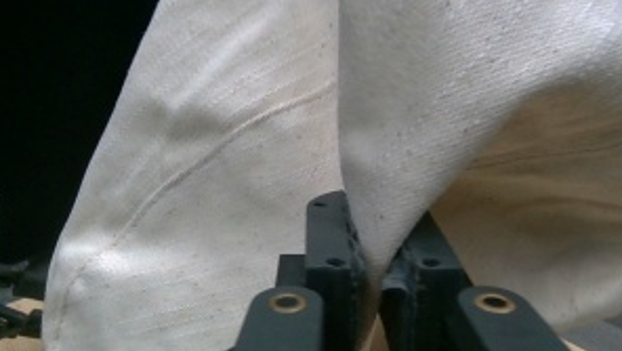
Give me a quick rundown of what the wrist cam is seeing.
A dark gripper has a fold of off-white fabric pinched between its fingers. The fabric fills most of the view, with a black area at the upper left. Bits of a light brown surface show near the bottom edge.

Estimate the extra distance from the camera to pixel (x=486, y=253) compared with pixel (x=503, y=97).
4.4cm.

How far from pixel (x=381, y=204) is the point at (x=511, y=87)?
3.2cm.

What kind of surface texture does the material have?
It has a fine diagonal weave with small dark flecks.

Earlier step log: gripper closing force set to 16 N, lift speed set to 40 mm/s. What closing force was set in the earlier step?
16 N

